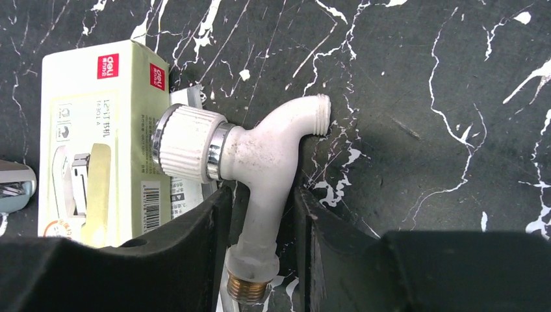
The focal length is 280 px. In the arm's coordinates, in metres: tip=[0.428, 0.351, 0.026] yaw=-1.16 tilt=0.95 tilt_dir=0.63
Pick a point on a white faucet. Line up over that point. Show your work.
White faucet: at (266, 163)
Spot straight below the gripper: (261, 192)
Offset right in the picture ≈ 0.008 m
Offset up in the picture ≈ 0.015 m
Picture right, in the arm's axes = (cos(yaw), sin(yaw)) = (cos(-1.16), sin(-1.16)) = (0.399, -0.917)
Picture up, in the arm's axes = (-sin(yaw), cos(yaw)) = (0.917, 0.399)
Move = offset right * picture right + offset up * picture up = 0.008 * (0.399, -0.917) + 0.015 * (0.917, 0.399) = (0.017, -0.001) m
New position = tip + move = (0.428, 0.351) + (0.017, -0.001) = (0.445, 0.350) m
Distance to move = sqrt(0.017^2 + (-0.001)^2) = 0.017 m
Already lined up (within 0.02 m)? 0.017 < 0.02, so yes
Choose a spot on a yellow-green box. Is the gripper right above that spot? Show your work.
Yellow-green box: at (91, 130)
Spot straight below the gripper: (261, 192)
Offset right in the picture ≈ -0.077 m
Offset up in the picture ≈ 0.033 m
Picture right, in the arm's axes = (cos(yaw), sin(yaw)) = (cos(-1.16), sin(-1.16)) = (0.399, -0.917)
Picture up, in the arm's axes = (-sin(yaw), cos(yaw)) = (0.917, 0.399)
Move = offset right * picture right + offset up * picture up = -0.077 * (0.399, -0.917) + 0.033 * (0.917, 0.399) = (0.000, 0.084) m
New position = tip + move = (0.428, 0.351) + (0.000, 0.084) = (0.428, 0.435) m
Distance to move = sqrt(0.000^2 + 0.084^2) = 0.084 m
Lined up (within 0.02 m)? 0.084 >= 0.02, so no
